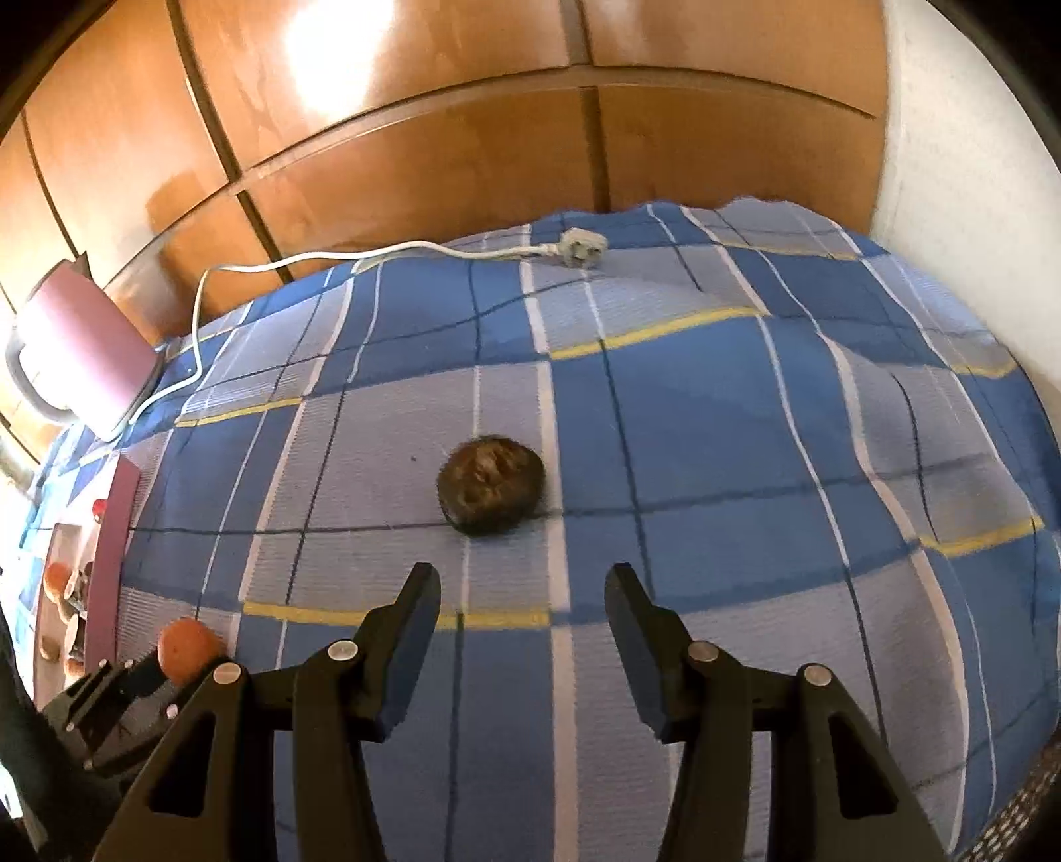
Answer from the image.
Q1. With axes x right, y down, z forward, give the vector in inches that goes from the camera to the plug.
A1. (1.8, -6.6, 11.1)

